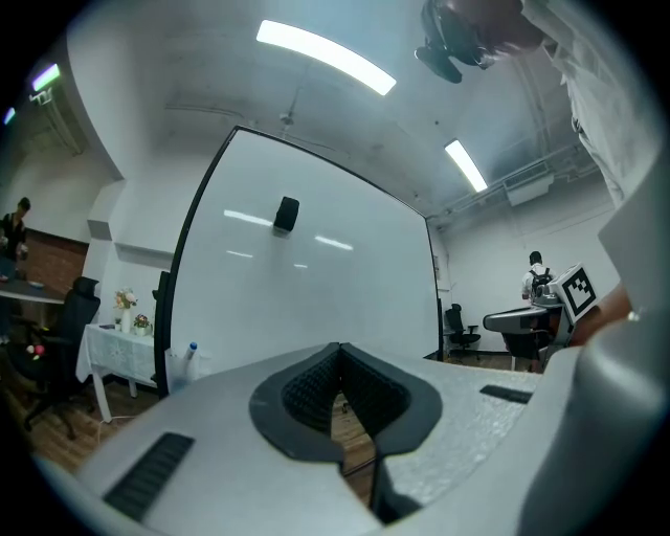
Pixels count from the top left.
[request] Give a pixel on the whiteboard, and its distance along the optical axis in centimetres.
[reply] <305, 284>, 47.3 cm
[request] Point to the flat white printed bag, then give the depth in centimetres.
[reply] not in view
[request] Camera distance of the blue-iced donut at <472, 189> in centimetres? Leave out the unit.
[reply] not found
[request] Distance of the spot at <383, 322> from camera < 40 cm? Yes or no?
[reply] no
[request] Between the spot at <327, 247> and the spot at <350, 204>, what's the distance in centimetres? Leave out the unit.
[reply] 24.3
